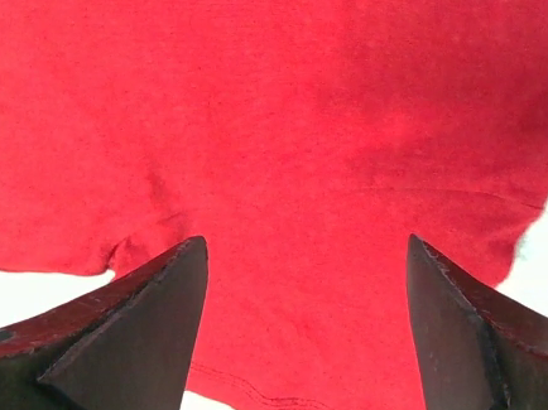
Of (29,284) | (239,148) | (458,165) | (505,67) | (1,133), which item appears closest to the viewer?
(505,67)

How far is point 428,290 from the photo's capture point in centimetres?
11.2

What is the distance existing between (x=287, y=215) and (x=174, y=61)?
0.083m

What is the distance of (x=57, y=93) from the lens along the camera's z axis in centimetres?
24.2

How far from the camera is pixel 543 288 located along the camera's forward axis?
0.670 ft

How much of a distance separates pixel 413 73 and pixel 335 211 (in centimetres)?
6.9

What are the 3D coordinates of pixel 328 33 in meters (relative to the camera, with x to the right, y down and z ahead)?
(0.021, -0.066, 0.188)

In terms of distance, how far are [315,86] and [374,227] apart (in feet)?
0.220

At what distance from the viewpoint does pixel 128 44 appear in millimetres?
218

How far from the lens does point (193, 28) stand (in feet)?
0.672

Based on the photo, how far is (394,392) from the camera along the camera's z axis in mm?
255

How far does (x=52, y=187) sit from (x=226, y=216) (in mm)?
98

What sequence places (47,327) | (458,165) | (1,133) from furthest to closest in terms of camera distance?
(1,133) > (458,165) > (47,327)

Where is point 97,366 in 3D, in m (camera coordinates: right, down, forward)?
(-0.028, 0.026, 0.082)

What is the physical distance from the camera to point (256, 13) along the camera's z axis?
7.63 inches

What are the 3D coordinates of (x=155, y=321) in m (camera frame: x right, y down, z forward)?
(-0.025, 0.024, 0.108)

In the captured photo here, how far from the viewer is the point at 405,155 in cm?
19.9

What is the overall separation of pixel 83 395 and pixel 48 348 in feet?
0.035

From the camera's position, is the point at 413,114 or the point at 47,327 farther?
the point at 413,114

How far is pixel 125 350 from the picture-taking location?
0.093m

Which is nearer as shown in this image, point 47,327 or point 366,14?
point 47,327

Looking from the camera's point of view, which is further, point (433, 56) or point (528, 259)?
point (528, 259)

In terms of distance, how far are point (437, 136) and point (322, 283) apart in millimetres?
90
